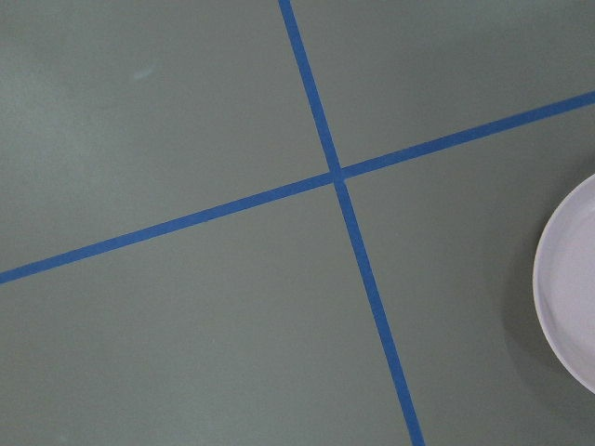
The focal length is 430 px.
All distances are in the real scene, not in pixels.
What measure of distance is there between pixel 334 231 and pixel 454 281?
11.0 centimetres

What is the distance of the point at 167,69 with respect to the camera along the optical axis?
398mm

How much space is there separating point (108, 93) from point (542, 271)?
0.411m

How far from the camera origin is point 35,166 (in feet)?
1.336

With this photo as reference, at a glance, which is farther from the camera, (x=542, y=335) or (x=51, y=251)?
(x=51, y=251)

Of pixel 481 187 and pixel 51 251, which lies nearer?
pixel 481 187

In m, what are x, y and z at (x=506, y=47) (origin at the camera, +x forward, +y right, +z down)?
(0.370, 0.179, -0.152)

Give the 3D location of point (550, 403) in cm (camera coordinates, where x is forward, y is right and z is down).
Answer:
(35.8, 21.1, 14.9)

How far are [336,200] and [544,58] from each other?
0.214 metres

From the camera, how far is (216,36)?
394mm

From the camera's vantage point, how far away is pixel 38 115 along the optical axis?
1.341ft

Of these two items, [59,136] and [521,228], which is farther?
[59,136]

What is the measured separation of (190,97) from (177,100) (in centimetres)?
1.3

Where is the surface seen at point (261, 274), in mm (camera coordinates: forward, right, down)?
(384, -32, 44)

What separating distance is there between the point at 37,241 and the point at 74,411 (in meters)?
0.162

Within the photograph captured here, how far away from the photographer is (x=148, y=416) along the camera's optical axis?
15.36 inches

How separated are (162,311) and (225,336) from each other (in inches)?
2.46

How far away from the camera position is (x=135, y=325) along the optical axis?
0.394 metres

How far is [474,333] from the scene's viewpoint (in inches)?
14.39

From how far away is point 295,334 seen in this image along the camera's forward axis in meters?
0.380

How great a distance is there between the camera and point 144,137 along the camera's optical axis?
398mm
